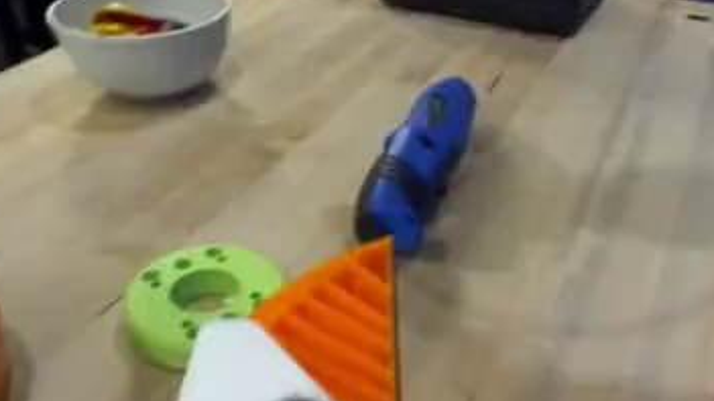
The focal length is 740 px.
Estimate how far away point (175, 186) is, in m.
0.53
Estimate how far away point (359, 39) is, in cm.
77.3
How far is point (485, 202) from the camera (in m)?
0.52
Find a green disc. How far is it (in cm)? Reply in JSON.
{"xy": [206, 283], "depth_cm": 42.5}
